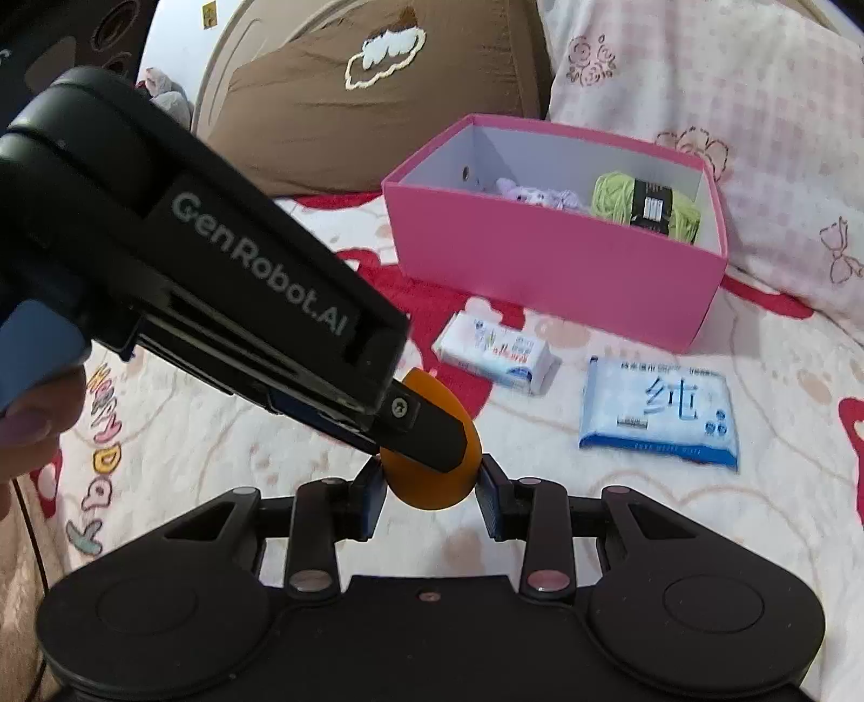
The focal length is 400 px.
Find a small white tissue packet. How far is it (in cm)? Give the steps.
Location: (499, 354)
Endpoints: (442, 331), (546, 372)
Span in the image = √((546 - 442)² + (372 - 331)²) = 112 px
True span ≈ 8.8 cm
Distance from the camera = focal length × true span / span in the image = 400 × 8.8 / 112 = 31.4 cm
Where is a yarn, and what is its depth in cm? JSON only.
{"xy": [613, 188], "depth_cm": 35.2}
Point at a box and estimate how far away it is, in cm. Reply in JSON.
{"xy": [637, 283], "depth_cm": 27.2}
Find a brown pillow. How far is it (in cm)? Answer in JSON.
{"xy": [304, 125], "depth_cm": 51.1}
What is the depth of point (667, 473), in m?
0.232
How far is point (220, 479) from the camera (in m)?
0.257
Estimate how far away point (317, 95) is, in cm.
50.2
